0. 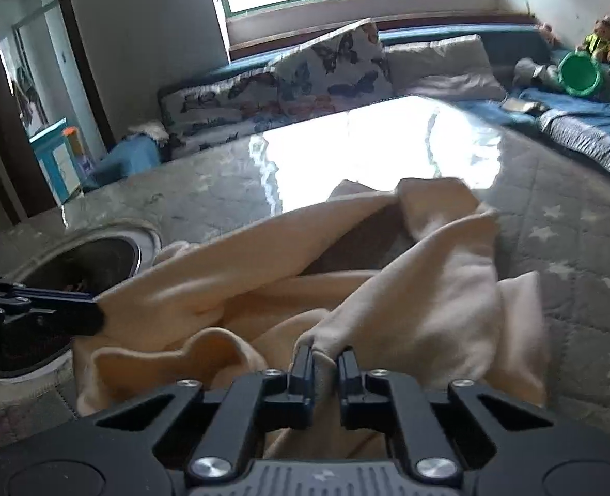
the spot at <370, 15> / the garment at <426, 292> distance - 272.8 centimetres
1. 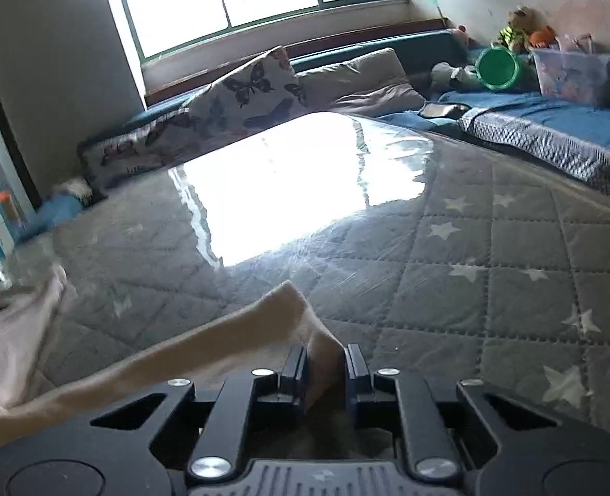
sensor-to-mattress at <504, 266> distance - 19.7 centimetres
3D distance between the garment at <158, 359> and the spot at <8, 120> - 225.4 centimetres
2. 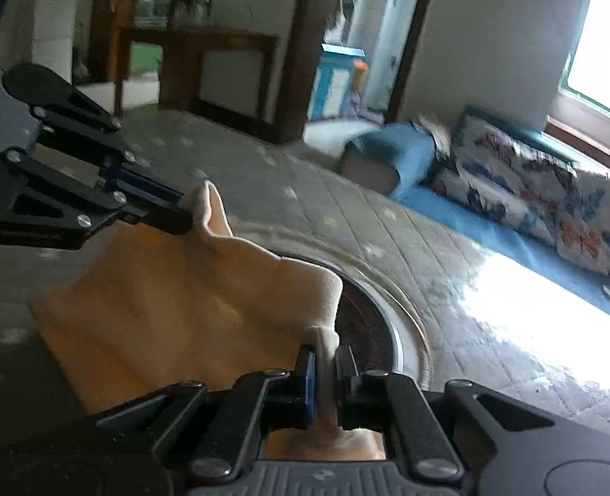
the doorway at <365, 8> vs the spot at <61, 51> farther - The doorway at <365, 8>
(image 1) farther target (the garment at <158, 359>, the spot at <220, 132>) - The spot at <220, 132>
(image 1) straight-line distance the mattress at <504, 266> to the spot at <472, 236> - 3.8 centimetres
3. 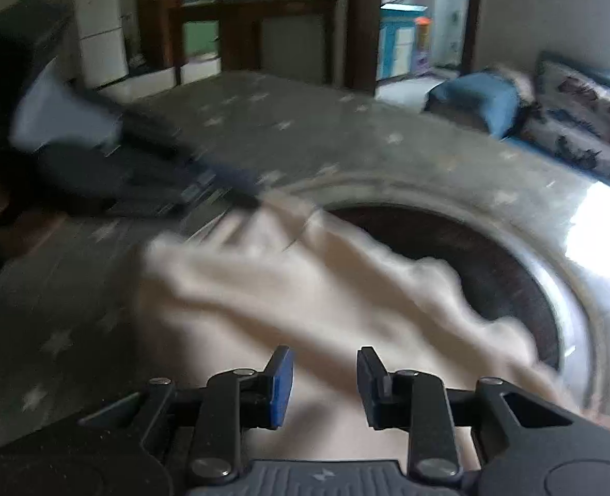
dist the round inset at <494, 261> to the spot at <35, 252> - 39.7 centimetres
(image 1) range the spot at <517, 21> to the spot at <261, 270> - 217.2 centimetres
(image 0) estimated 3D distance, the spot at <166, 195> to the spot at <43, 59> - 431.5 centimetres
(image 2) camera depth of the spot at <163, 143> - 64.1 centimetres
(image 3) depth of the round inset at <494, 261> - 27.4 centimetres
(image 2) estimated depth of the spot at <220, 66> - 251.8 centimetres
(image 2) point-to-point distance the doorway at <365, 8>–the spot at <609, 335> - 419.0 centimetres
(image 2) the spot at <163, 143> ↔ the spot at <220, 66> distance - 221.9 centimetres
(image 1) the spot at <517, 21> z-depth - 158.9 centimetres
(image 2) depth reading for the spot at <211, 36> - 187.1 centimetres
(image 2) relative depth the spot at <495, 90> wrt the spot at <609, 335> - 125.6 centimetres
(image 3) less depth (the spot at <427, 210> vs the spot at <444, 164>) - The spot at <427, 210>
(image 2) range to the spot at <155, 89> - 342.4 centimetres
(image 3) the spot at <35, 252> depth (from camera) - 29.0 centimetres
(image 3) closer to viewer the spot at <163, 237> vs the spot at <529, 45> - The spot at <163, 237>
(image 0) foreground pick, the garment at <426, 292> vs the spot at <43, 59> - The garment at <426, 292>
